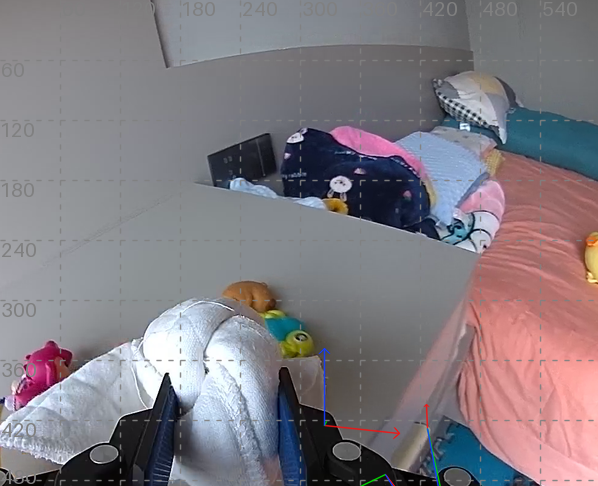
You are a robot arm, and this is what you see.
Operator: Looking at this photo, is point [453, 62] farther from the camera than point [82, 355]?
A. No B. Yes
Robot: B
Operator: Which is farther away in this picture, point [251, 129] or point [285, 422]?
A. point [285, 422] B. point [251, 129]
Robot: B
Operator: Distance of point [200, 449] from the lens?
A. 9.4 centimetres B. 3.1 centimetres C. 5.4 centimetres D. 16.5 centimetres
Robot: A
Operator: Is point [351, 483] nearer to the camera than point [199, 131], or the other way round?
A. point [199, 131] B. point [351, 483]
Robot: B
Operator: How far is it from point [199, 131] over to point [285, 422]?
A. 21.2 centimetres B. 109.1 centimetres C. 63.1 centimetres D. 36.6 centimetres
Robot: C
